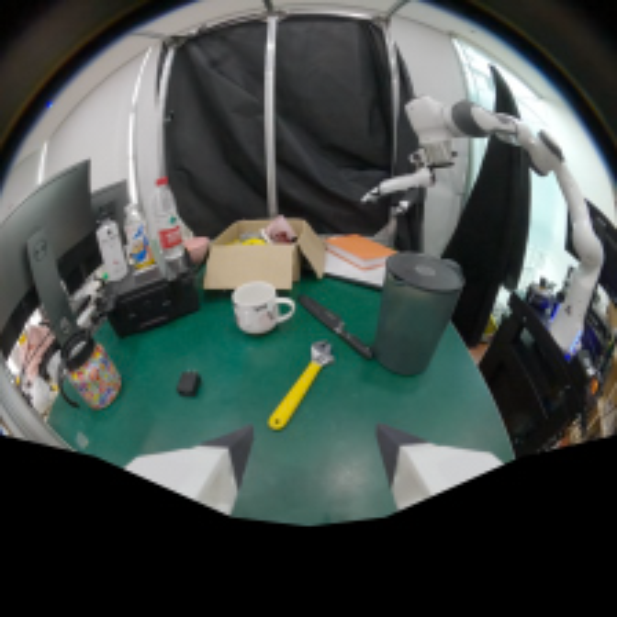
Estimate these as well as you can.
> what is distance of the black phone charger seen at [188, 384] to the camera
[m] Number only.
0.366
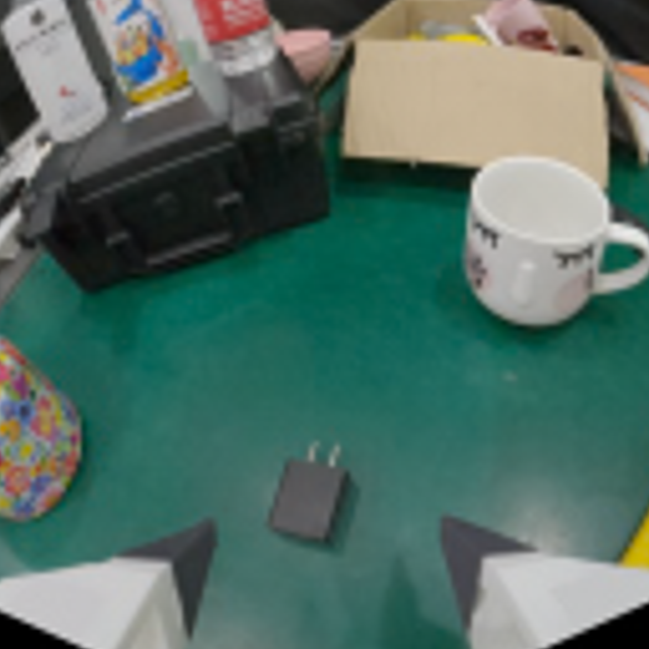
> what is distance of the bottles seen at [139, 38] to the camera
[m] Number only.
0.307
